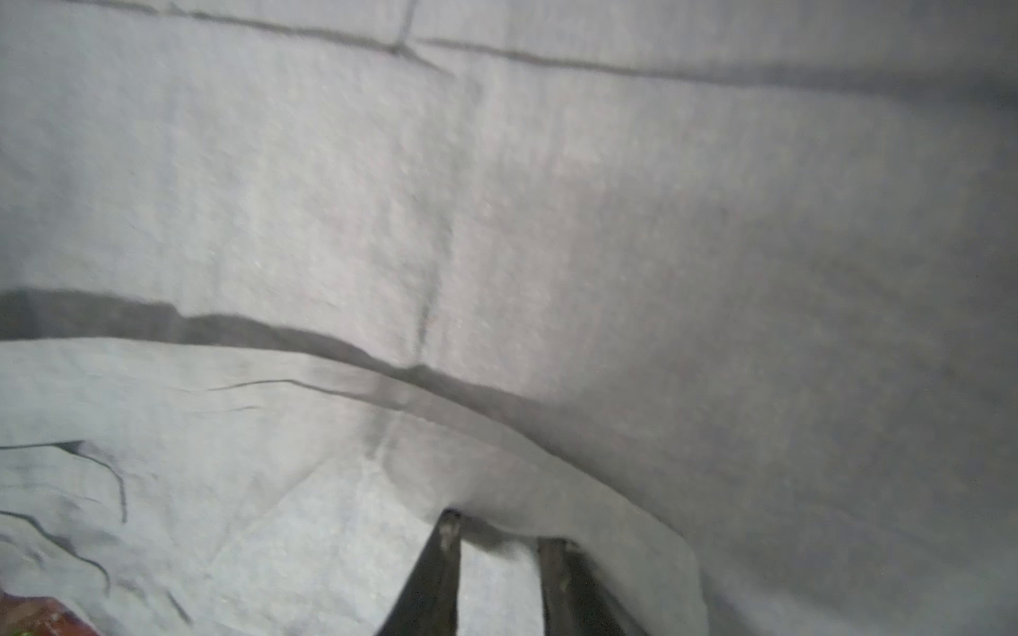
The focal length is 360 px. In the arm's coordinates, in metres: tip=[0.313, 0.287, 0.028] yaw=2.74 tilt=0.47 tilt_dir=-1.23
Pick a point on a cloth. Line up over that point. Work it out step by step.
Cloth: pixel (680, 255)
Spot straight below the gripper: (494, 519)
Gap right in the picture ≈ 0.043 m
Gap up in the picture ≈ 0.066 m
Picture right, in the arm's axes = (cos(yaw), sin(yaw)) = (cos(2.74), sin(2.74)) = (-0.920, 0.391)
Picture up, in the arm's axes = (-sin(yaw), cos(yaw)) = (-0.391, -0.920)
Move = gap right × picture right + gap up × picture up = 0.043 × (-0.920, 0.391) + 0.066 × (-0.391, -0.920) = (-0.065, -0.044) m
Goal = tip + move = (0.313, 0.287) + (-0.065, -0.044) = (0.248, 0.243) m
Length of the move = √((-0.065)² + (-0.044)²) = 0.078 m
Already lined up (within 0.02 m)? 0.078 ≥ 0.02, so no
